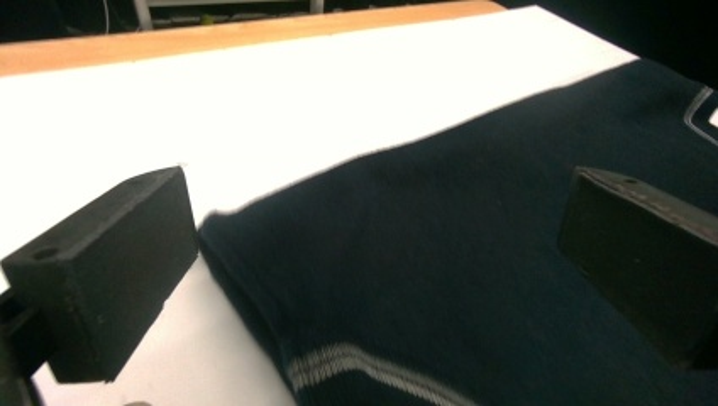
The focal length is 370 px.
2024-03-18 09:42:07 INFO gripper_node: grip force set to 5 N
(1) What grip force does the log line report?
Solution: The log line reports a grip force of 5 N.
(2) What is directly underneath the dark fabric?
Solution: A white surface on a table.
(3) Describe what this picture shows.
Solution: Two black gripper fingers are held over a dark piece of fabric with pale stitching, which lies on a white surface with a wood-coloured edge behind it.
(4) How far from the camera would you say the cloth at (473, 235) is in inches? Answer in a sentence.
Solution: It's 8.9 inches away.
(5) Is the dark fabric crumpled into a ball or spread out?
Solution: The dark fabric is spread out flat.
